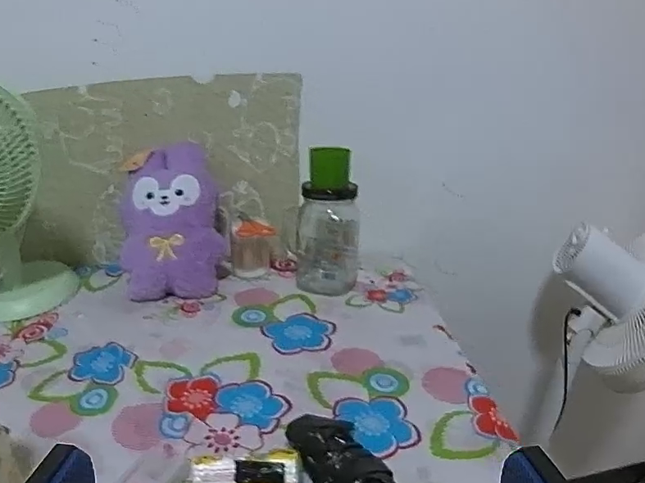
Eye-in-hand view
<question>Is the purple plush toy narrow enough to fit between the fingers when they open to 30 cm?</question>
<answer>yes</answer>
<question>left or right: which way should the purple plush toy move to be centred horizontally in the shot?</question>
<answer>right</answer>
